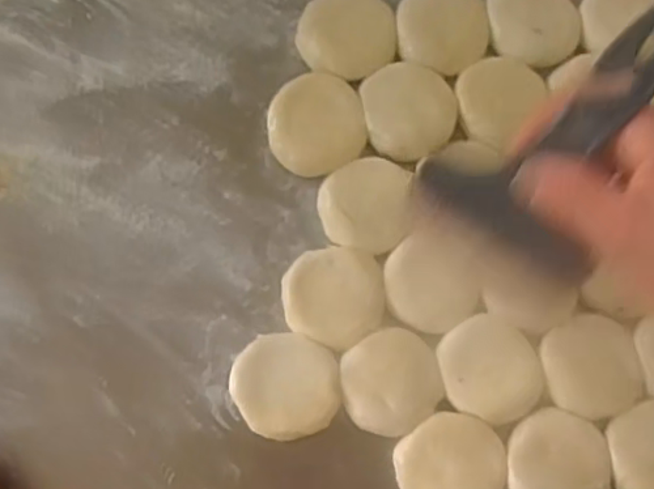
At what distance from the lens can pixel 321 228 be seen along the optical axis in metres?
0.443

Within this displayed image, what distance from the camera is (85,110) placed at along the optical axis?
453mm

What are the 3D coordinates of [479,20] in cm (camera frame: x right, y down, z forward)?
(9.3, -13.5, 47.4)

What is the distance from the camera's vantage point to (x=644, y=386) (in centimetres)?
41.6

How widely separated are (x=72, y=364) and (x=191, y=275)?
0.085 m

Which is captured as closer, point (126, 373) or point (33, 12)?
point (126, 373)

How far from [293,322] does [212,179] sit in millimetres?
100

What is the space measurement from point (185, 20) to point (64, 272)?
17.2 centimetres

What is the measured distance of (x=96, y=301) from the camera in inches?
16.80

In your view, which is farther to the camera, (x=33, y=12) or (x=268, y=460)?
(x=33, y=12)

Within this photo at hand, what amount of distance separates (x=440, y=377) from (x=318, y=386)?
0.069 meters

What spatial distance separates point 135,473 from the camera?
0.401m

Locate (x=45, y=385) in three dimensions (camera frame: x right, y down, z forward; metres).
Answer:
(-0.161, 0.081, 0.415)

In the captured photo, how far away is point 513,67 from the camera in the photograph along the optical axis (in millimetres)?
467

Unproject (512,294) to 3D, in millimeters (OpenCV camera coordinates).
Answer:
(107, 31, 429)

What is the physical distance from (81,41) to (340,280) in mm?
217

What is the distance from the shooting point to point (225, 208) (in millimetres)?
445

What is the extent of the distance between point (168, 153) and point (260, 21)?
0.337 ft

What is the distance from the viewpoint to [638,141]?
0.305 m

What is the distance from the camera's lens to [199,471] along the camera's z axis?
1.326 feet
